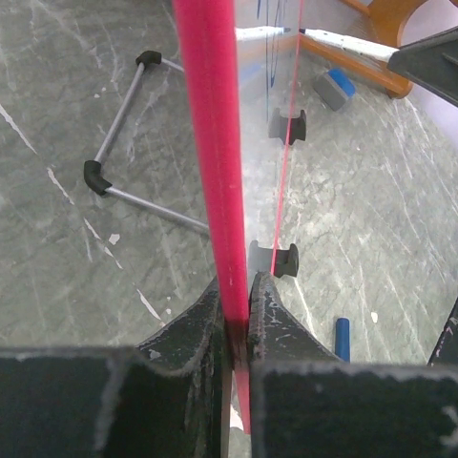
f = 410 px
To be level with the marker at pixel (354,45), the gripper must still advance 21.3 centimetres.
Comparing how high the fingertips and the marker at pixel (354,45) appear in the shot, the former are lower.
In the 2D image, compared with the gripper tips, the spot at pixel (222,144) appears higher.
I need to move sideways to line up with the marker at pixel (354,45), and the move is 7.1 centimetres to the right.
